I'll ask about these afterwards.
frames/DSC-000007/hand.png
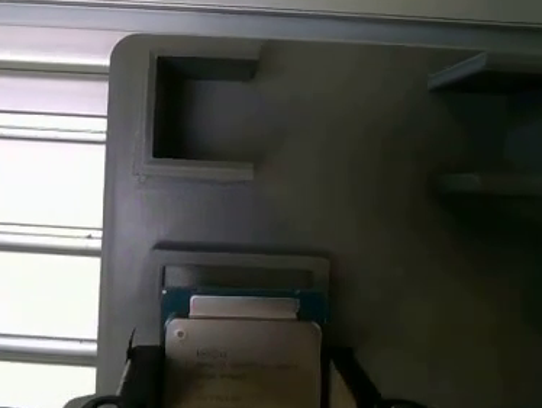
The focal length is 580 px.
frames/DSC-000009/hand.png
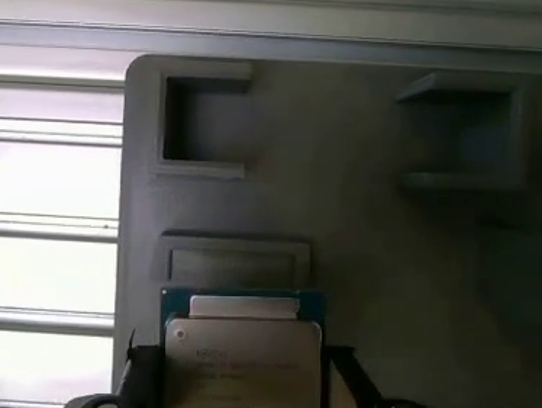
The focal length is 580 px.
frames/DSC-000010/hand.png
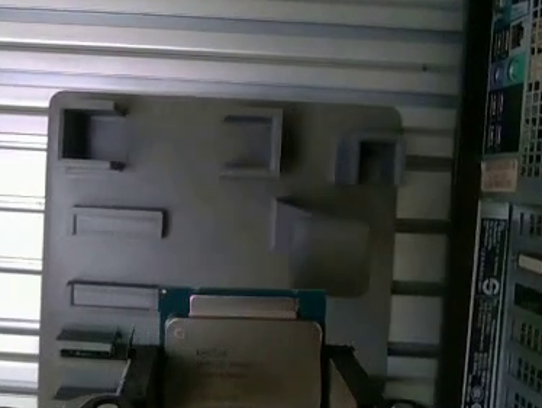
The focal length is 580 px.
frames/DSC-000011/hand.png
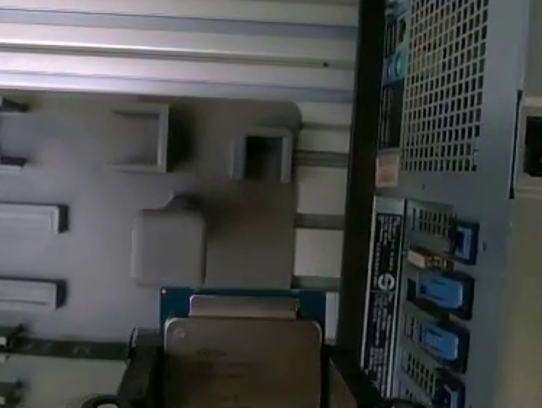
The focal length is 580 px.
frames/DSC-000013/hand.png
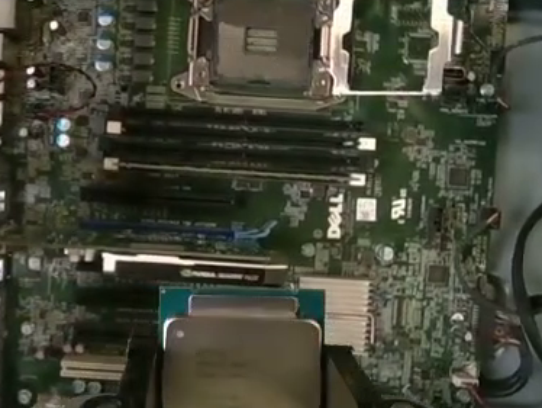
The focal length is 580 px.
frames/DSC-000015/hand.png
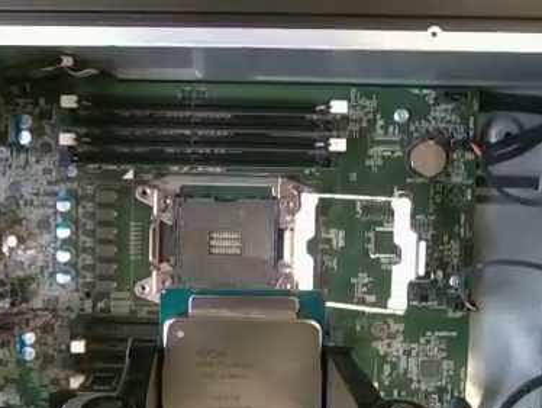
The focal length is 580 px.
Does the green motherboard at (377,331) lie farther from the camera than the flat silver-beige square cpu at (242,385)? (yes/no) Yes
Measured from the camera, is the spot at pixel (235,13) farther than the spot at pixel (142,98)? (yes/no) No
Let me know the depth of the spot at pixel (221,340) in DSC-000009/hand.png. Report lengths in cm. 15.5 centimeters
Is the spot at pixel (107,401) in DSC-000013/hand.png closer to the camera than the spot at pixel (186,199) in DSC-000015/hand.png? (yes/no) Yes
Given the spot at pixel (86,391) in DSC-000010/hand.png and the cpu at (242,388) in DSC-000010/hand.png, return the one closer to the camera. The cpu at (242,388) in DSC-000010/hand.png
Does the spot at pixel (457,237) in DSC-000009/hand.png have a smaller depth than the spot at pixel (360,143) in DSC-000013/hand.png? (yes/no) Yes
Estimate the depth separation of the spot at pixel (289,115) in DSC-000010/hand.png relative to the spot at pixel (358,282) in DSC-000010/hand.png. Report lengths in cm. 13.3 centimeters
